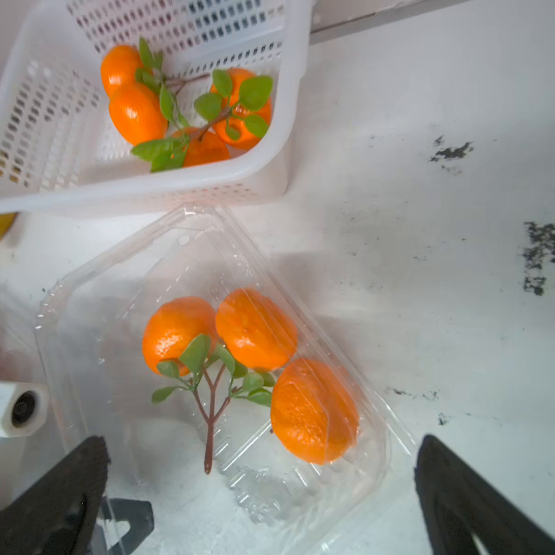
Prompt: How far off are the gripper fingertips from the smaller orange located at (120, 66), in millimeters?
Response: 391 millimeters.

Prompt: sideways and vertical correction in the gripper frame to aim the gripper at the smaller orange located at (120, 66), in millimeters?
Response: Left by 157 millimeters, then up by 126 millimeters.

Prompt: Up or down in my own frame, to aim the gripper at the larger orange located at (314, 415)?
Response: Down.

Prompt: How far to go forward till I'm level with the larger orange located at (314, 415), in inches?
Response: 2.8 inches.

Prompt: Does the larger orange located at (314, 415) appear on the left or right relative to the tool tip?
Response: Right.

